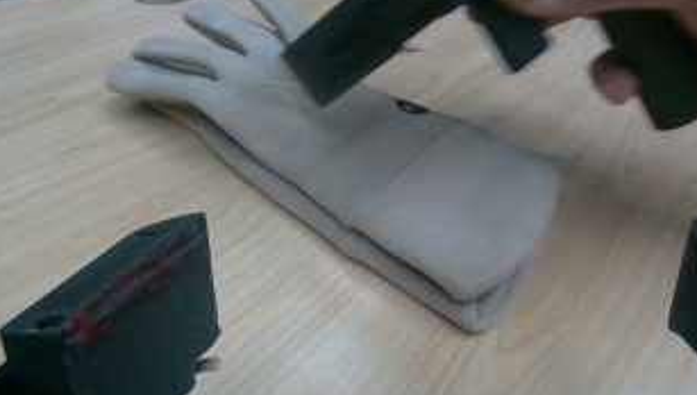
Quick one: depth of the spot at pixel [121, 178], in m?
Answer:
0.24 m
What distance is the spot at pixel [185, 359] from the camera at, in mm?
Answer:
81 mm
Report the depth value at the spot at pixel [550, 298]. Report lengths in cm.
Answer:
17 cm
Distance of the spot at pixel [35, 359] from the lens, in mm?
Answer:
59 mm
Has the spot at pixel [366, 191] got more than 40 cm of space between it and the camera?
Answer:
no
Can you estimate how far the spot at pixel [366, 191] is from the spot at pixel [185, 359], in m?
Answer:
0.12 m
